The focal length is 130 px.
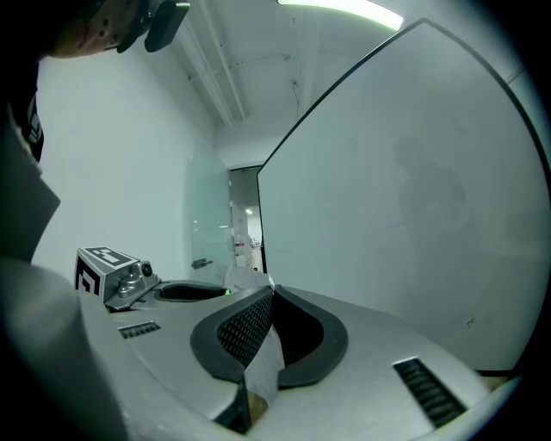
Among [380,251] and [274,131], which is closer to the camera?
[380,251]

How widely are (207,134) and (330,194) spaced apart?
7.643 ft

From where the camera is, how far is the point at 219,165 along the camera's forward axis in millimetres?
1769

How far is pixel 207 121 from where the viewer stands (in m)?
1.769

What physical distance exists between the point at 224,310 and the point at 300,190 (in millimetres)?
522

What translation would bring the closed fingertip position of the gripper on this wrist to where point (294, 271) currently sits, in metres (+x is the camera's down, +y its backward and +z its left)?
(0.192, -0.476, -0.092)

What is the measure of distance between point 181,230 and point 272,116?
243.5cm

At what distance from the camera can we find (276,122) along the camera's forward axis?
206.7 centimetres

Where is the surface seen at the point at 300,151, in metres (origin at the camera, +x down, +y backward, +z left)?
(-0.298, -0.523, -0.101)

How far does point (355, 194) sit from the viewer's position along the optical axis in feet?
1.071

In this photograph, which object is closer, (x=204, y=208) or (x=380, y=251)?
(x=380, y=251)

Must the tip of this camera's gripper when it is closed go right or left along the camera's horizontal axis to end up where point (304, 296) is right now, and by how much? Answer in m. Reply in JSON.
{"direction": "right", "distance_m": 0.027}

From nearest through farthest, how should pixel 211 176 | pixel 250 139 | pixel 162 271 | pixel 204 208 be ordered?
pixel 162 271 < pixel 204 208 < pixel 211 176 < pixel 250 139

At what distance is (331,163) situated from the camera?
390mm

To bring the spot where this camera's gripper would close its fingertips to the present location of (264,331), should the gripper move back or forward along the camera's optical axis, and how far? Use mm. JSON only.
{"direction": "back", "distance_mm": 23}

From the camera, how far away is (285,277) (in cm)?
65.9

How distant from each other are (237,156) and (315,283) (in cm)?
216.7

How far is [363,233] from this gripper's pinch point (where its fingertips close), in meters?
0.312

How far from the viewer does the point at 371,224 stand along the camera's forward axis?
11.35 inches

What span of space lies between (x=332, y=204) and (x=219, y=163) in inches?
74.24

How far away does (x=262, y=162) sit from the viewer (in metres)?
1.963

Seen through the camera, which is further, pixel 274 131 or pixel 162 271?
pixel 274 131

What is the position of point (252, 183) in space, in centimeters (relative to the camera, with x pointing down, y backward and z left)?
(-69.8, -246.4, 46.9)

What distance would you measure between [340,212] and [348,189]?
7.3 cm

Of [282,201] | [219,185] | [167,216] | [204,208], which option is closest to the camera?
[282,201]

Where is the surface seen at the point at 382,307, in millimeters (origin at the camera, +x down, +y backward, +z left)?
(229, -242, -275)

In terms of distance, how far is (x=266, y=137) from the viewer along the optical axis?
203.1 centimetres
